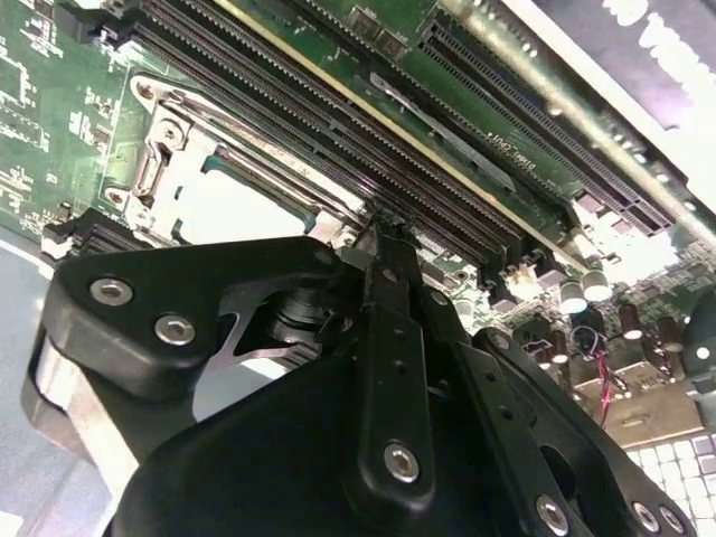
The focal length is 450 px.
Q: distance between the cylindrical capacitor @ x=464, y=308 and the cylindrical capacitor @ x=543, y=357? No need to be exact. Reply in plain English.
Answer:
The segment joining the cylindrical capacitor @ x=464, y=308 and the cylindrical capacitor @ x=543, y=357 has a length of 4 cm.
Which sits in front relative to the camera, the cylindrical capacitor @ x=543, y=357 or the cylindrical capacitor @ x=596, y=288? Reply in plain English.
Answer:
Of the two, the cylindrical capacitor @ x=543, y=357 and the cylindrical capacitor @ x=596, y=288, the one nearest the camera is the cylindrical capacitor @ x=596, y=288.
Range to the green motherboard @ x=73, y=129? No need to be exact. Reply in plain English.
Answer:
Seen from the camera, the green motherboard @ x=73, y=129 lies at a depth of 16 cm.
